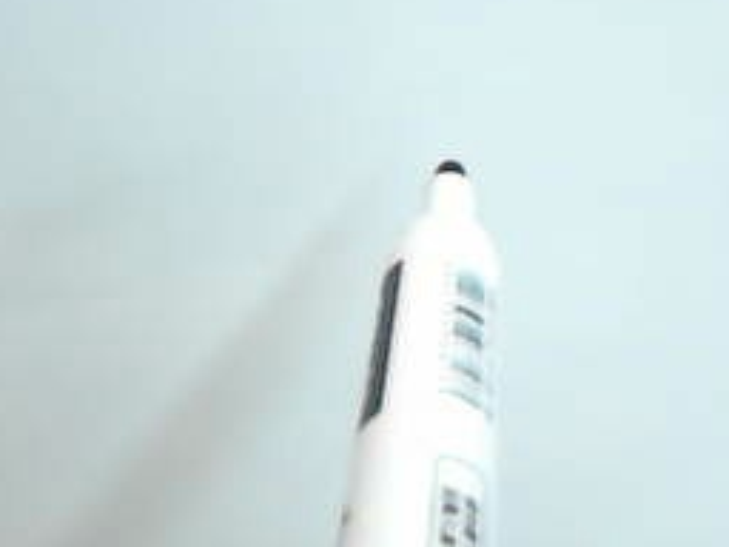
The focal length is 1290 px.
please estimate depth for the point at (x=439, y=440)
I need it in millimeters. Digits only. 132
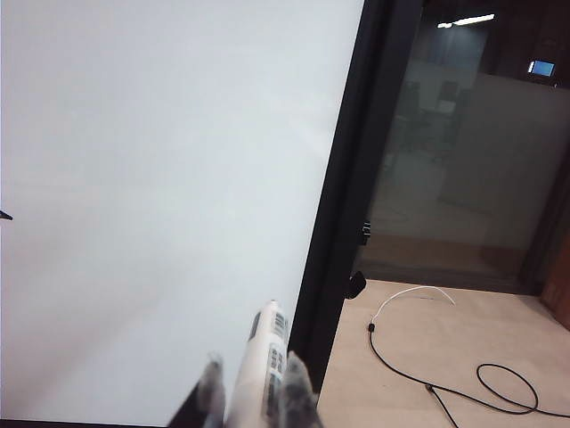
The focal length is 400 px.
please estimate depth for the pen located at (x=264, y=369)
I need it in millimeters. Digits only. 98
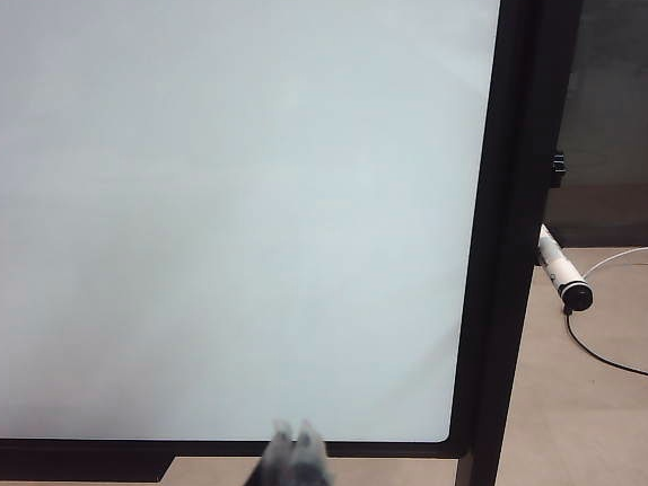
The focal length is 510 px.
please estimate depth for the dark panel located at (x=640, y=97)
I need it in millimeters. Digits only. 1970
